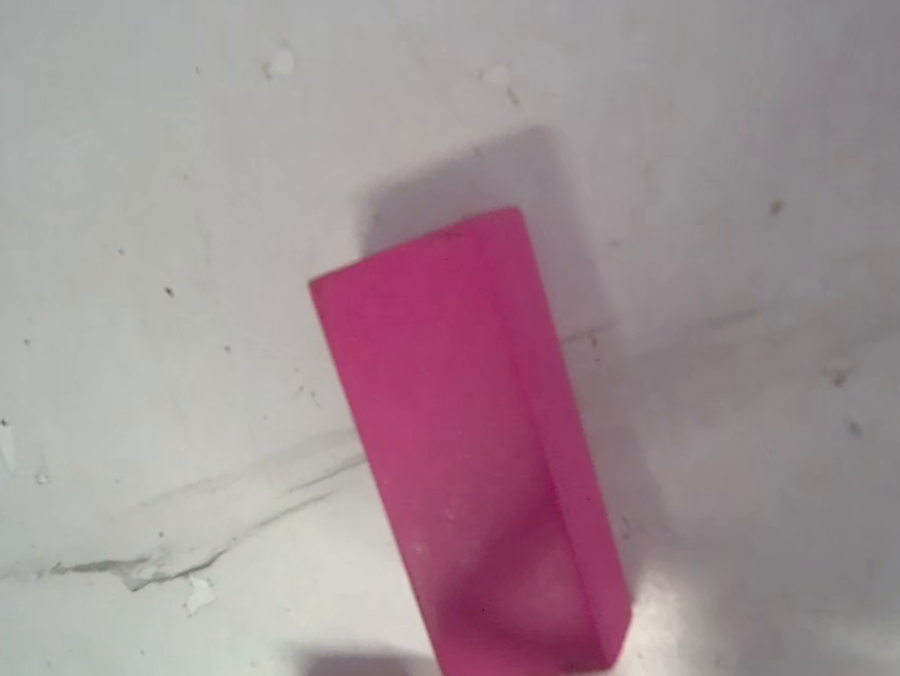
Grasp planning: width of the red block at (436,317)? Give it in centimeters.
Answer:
About 3.0 cm.
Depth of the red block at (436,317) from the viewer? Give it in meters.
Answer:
About 0.090 m.
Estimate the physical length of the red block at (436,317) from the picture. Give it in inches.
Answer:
About 2.3 in.
